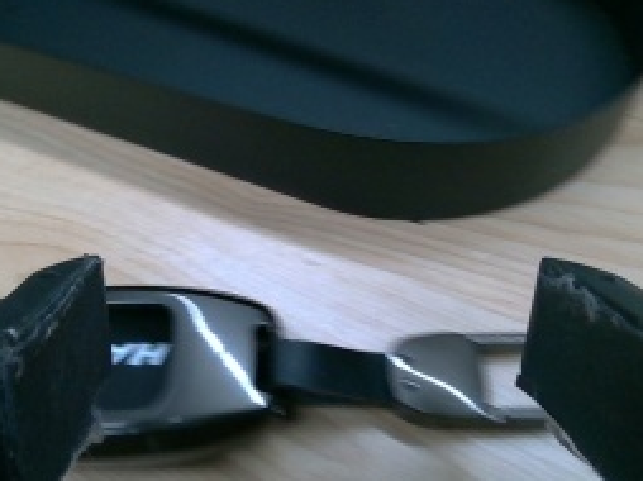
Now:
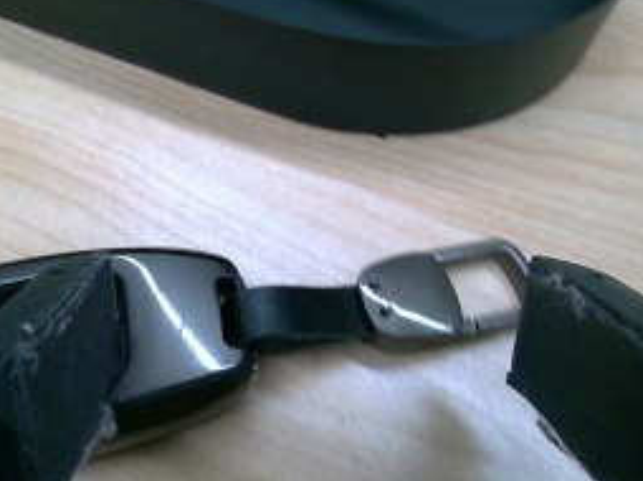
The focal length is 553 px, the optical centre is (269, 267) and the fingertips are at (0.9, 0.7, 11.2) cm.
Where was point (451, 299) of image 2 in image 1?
[482, 384]
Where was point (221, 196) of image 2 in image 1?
[261, 288]
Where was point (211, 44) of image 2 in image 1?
[248, 143]
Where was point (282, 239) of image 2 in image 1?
[318, 329]
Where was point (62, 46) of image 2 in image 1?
[110, 143]
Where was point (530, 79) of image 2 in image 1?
[564, 162]
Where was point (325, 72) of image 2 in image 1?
[358, 167]
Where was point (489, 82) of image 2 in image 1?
[522, 169]
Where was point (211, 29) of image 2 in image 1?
[247, 130]
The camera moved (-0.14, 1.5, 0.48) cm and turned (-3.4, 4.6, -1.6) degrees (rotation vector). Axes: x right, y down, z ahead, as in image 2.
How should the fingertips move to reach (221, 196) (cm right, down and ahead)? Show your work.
Match in image 1: (261, 288)
Lens distortion: small
Corrected for the turn = (261, 288) rotated by (3.4, -4.6, 1.6) degrees = (216, 254)
Disparity in y = 254 - 196 = 58 px
Pixels from centre = 254 - 267 = -13 px
Depth = (focal length * move down - pixels from centre * move ahead) / disparity = (553 * 1.5 - (-13) * 0.48) / 58 = (829.5 - (-6.24)) / 58 = 835.74 / 58 = 14.4 cm
Right of the camera = (x - centre x) * depth / focal length = (221 - 269) * 14.4 / 553 = -1.2 cm
Down from the camera = (y - centre y) * depth / focal length = (196 - 267) * 14.4 / 553 = -1.8 cm
Offset = (right, down, depth) - fingertips = (-1.2, -1.8, 14.4) - (0.9, 0.7, 11.2) = (-2.1, -2.5, 3.2) cm
Would the fingertips close on that exact spot? no
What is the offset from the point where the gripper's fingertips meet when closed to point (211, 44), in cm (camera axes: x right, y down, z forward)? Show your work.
Match in image 1: (248, 143)
Lens distortion: small
Corrected for the turn = (248, 143) rotated by (3.4, -4.6, 1.6) degrees = (207, 106)
Disparity in y = 106 - 44 = 62 px
Pixels from centre = 106 - 267 = -161 px
Depth = (focal length * move down - pixels from centre * move ahead) / disparity = (553 * 1.5 - (-161) * 0.48) / 62 = (829.5 - (-77.28)) / 62 = 906.78 / 62 = 14.6 cm
Right of the camera = (x - centre x) * depth / focal length = (211 - 269) * 14.6 / 553 = -1.5 cm
Down from the camera = (y - centre y) * depth / focal length = (44 - 267) * 14.6 / 553 = -5.9 cm
Offset = (right, down, depth) - fingertips = (-1.5, -5.9, 14.6) - (0.9, 0.7, 11.2) = (-2.4, -6.6, 3.4) cm
Would the fingertips close on that exact spot? no
